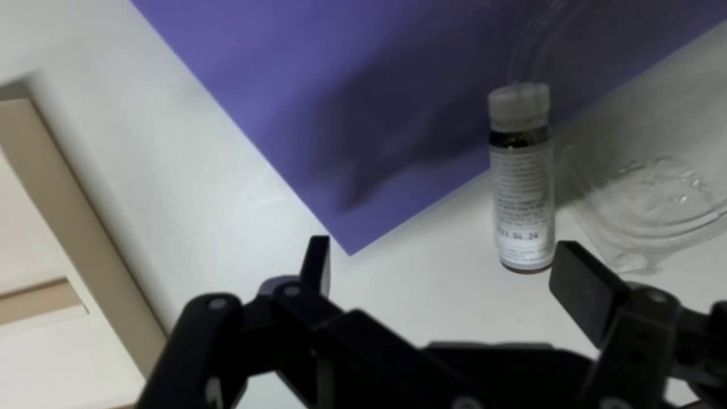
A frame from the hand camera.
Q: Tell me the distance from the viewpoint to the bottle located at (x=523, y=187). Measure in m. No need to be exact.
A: 0.17 m
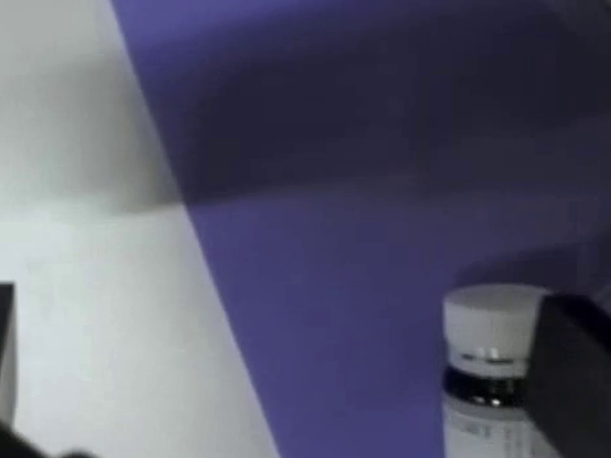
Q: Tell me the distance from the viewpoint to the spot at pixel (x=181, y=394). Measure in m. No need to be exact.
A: 0.23 m
